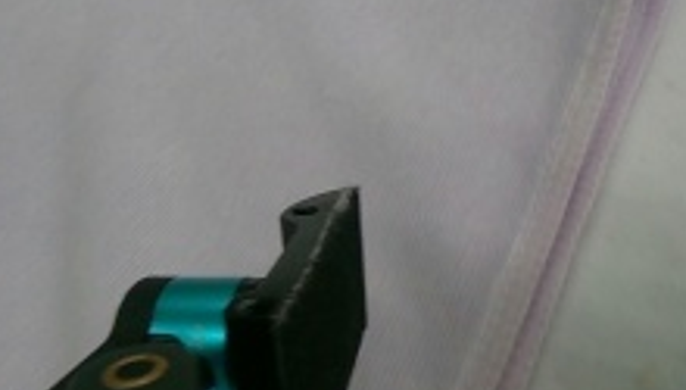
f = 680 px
| the surface at 279,51 camera range | 17.2 cm |
| the surface at 634,17 camera range | 14.2 cm |
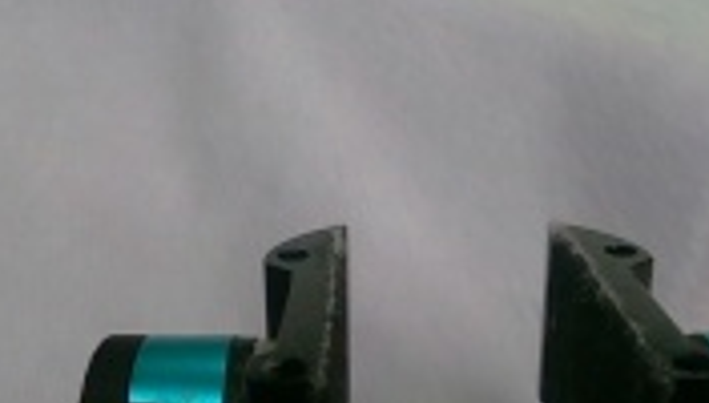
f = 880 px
| the surface at 122,364 camera range | 8.3 cm |
| the surface at 549,110 camera range | 18.0 cm |
